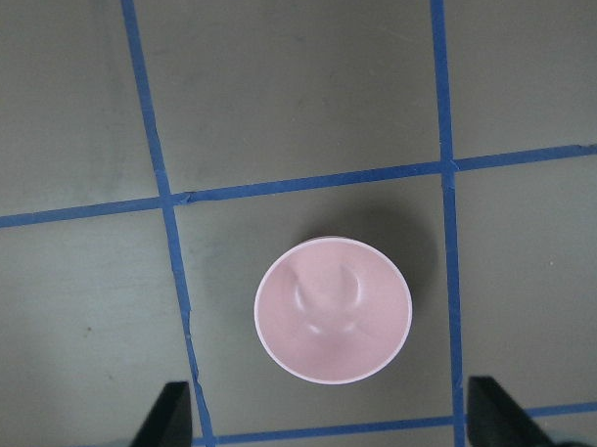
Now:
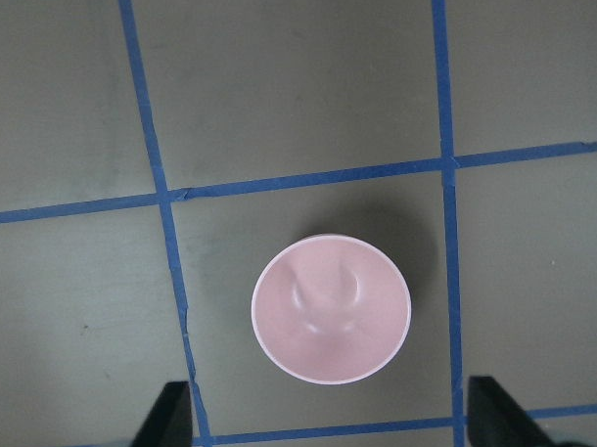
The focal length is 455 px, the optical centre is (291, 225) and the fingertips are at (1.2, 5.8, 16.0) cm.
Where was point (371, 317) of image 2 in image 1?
[372, 318]
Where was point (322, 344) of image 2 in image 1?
[324, 345]
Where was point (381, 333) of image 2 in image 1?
[382, 333]
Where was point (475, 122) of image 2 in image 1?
[473, 126]
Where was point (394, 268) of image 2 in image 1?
[395, 269]
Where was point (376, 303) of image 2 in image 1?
[377, 304]
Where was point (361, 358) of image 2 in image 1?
[363, 358]
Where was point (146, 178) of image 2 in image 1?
[149, 182]
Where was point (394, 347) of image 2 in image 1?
[395, 347]
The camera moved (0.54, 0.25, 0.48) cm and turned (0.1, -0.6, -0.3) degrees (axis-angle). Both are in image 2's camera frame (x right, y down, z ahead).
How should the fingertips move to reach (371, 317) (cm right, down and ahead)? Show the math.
In image 1: (372, 318)
Lens distortion: small
Corrected for the turn = (372, 318) rotated by (-0.1, 0.6, 0.3) degrees = (376, 319)
Disparity in x = 376 - 371 = 5 px, too small to triangulate
Depth: about 36.0 cm
Right of the camera = (x - centre x) * depth / focal length = (371 - 291) * 36.0 / 455 = 6.3 cm
Down from the camera = (y - centre y) * depth / focal length = (317 - 225) * 36.0 / 455 = 7.3 cm
From the fingertips = (right, down, depth) - fingertips = (6.3, 7.3, 36.0) - (1.2, 5.8, 16.0) = (5.1, 1.5, 20.0) cm
Between the fingers? no
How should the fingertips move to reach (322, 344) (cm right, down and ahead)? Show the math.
In image 1: (324, 345)
Lens distortion: small
Corrected for the turn = (324, 345) rotated by (-0.1, 0.6, 0.3) degrees = (328, 346)
Disparity in x = 328 - 322 = 6 px, too small to triangulate
Depth: about 37.1 cm
Right of the camera = (x - centre x) * depth / focal length = (322 - 291) * 37.1 / 455 = 2.5 cm
Down from the camera = (y - centre y) * depth / focal length = (344 - 225) * 37.1 / 455 = 9.7 cm
From the fingertips = (right, down, depth) - fingertips = (2.5, 9.7, 37.1) - (1.2, 5.8, 16.0) = (1.3, 3.9, 21.1) cm
Between the fingers? no
